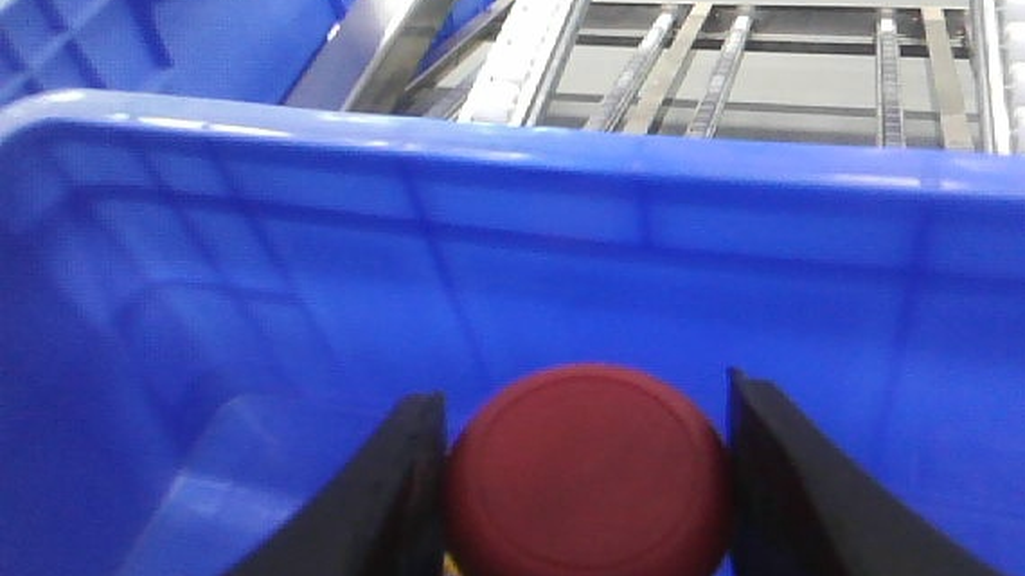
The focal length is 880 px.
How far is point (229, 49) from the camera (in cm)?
45.9
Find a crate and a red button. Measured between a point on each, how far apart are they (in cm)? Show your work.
Crate: pixel (234, 278), depth ≈ 30.7 cm
Red button: pixel (588, 492), depth ≈ 10.5 cm
Offset across the image ≈ 12.2 cm
Depth offset = 30.7 - 10.5 = 20.2 cm
Distance = √(offset across the image² + depth offset²) = √(12.2² + 20.2²) = 23.6 cm
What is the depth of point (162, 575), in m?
0.326
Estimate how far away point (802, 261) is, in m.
0.229
